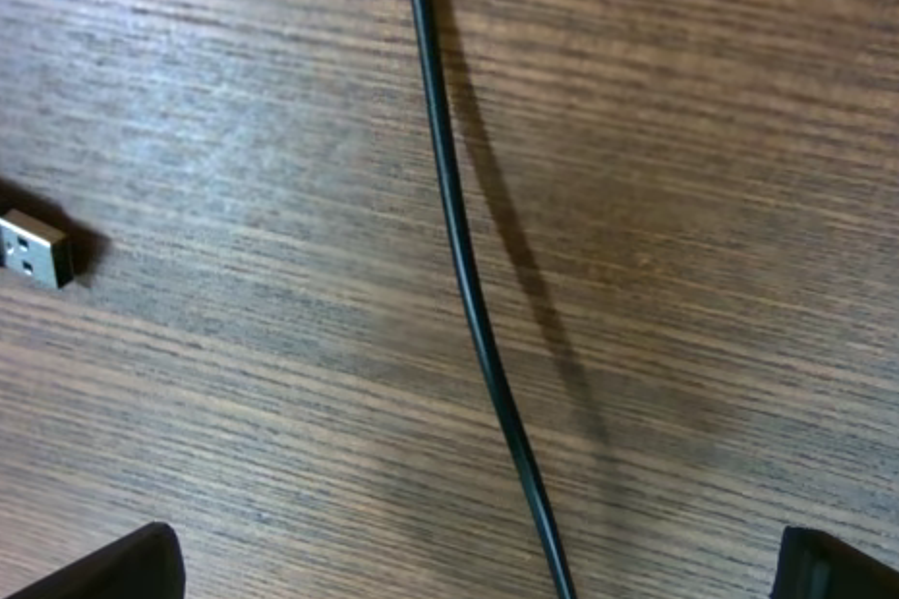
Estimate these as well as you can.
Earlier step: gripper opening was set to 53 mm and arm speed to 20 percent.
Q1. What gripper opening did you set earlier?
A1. The gripper opening was set to 53 mm.

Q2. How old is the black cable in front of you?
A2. Can't tell from a photo.

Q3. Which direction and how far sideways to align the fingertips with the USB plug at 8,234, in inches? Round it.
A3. left: 4

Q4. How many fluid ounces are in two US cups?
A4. Two US cups hold 16 US fluid ounces.

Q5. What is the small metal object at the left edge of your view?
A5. A USB plug.

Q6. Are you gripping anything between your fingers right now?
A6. No, my fingers are apart and not gripping anything.

